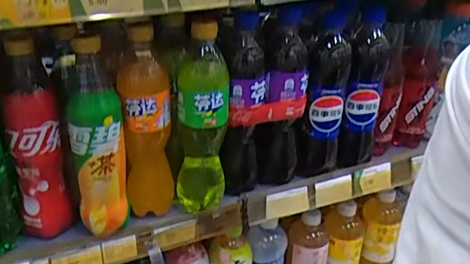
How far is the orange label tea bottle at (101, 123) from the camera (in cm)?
52.7
